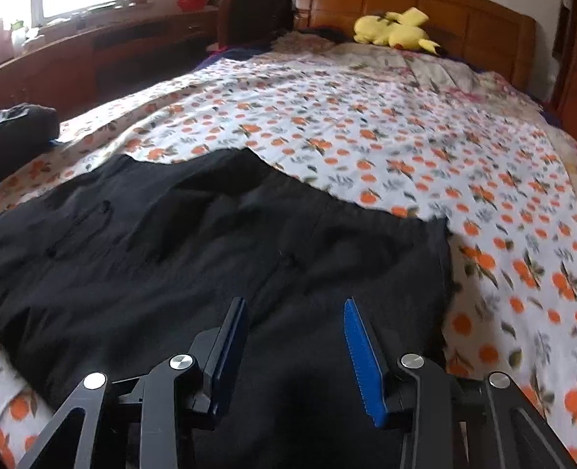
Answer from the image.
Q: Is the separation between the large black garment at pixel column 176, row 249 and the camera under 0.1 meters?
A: no
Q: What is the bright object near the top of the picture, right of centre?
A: A yellow plush toy
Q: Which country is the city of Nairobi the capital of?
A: Kenya
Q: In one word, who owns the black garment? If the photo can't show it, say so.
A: Unknown
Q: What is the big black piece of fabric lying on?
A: A bed with a leaf-print sheet
